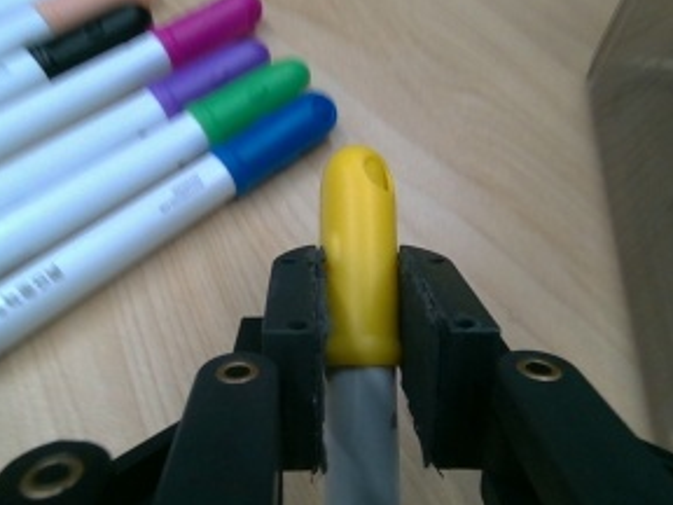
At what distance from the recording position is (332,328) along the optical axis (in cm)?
9.3

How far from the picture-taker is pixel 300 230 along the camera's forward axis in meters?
0.161

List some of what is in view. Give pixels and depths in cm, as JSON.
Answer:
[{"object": "yellow marker", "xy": [358, 253], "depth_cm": 9.9}]

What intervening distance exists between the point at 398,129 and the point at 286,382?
0.439 ft

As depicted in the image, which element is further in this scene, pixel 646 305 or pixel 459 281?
pixel 646 305

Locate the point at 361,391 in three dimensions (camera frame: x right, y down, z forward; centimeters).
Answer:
(0.4, 2.4, 8.8)

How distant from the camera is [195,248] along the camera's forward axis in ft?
0.504

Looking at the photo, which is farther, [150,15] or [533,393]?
[150,15]

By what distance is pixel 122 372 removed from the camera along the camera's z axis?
0.133 m

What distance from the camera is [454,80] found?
0.664ft

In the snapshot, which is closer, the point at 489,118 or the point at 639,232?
the point at 639,232

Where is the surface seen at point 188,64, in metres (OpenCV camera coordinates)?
(-0.055, -0.069, 0.184)

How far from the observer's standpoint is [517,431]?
0.201 feet

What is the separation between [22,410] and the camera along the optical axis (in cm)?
12.6

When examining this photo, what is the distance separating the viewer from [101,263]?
0.449ft

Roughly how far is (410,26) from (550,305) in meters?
0.132

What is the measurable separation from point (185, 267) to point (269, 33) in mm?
111

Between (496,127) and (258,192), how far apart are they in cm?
9.3
